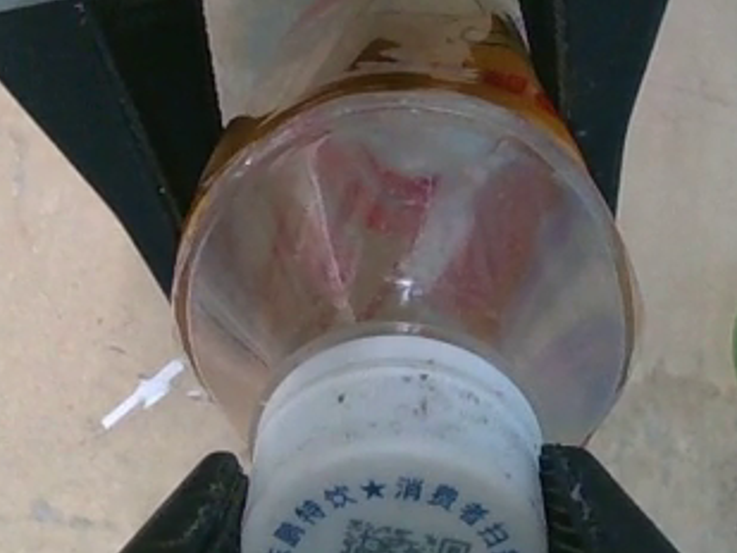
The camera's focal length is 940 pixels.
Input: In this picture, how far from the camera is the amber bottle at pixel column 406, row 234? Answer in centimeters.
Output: 11.1cm
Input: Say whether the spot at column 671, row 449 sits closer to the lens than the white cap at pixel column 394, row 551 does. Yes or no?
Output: no
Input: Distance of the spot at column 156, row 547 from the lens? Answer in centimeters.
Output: 7.4cm
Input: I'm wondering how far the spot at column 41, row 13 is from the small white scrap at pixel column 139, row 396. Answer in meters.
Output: 0.192m
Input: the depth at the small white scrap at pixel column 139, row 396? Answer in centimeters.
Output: 28.9cm
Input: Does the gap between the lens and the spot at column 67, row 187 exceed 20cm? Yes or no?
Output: yes
